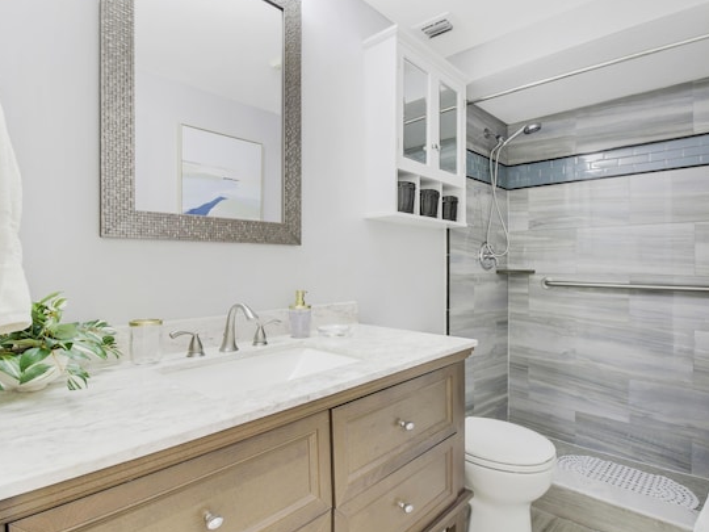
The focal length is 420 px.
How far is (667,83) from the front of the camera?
2238mm

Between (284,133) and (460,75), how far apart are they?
3.44 ft

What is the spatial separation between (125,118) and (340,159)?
31.3 inches

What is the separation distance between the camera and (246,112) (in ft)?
4.57

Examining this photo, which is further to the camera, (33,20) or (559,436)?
(559,436)

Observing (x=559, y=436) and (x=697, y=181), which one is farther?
(x=559, y=436)

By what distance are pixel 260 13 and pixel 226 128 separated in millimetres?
446

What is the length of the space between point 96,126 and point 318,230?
30.4 inches

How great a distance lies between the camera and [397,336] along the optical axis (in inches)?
57.1

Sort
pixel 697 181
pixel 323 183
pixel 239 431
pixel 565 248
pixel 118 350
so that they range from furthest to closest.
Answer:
1. pixel 565 248
2. pixel 697 181
3. pixel 323 183
4. pixel 118 350
5. pixel 239 431

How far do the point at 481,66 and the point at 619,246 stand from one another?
135cm

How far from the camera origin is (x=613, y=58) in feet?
6.47

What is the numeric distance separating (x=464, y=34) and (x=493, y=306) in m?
1.62

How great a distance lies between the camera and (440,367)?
48.4 inches

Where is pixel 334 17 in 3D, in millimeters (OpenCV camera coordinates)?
(-81, -1009, 1700)

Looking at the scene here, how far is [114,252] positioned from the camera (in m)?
1.12

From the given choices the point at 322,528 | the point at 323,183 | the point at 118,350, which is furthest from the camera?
the point at 323,183

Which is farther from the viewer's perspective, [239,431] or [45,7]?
[45,7]

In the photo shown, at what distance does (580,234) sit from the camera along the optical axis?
2.63 m

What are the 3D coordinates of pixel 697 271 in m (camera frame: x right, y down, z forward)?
(1.87, 0.03, 2.23)

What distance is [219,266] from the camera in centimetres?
132

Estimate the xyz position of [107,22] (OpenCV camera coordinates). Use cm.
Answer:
(-63, -62, 109)

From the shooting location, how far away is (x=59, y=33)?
1.03m
